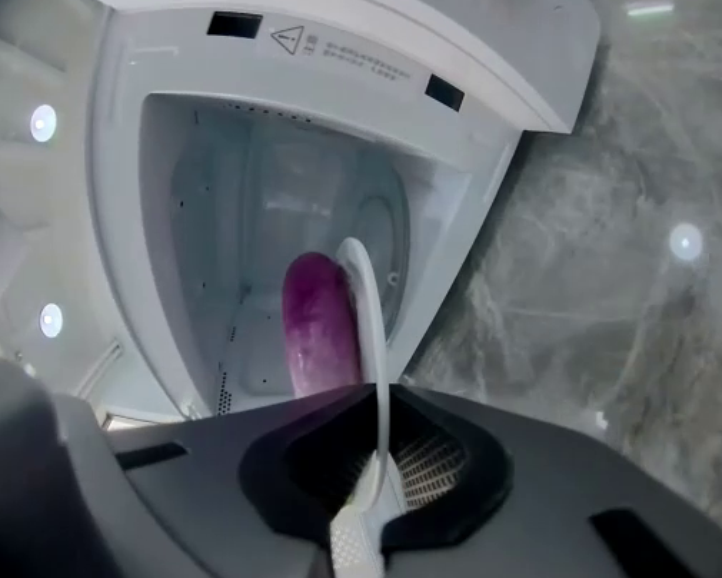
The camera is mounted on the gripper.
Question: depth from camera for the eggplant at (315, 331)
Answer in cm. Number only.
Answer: 12.8

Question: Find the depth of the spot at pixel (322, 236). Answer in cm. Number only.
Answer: 37.4

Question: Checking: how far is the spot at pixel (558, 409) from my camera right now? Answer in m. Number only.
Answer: 0.091

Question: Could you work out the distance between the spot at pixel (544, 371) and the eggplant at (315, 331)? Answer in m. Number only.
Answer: 0.148

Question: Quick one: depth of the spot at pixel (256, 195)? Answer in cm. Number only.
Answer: 31.8

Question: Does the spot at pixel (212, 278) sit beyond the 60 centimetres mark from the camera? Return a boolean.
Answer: false

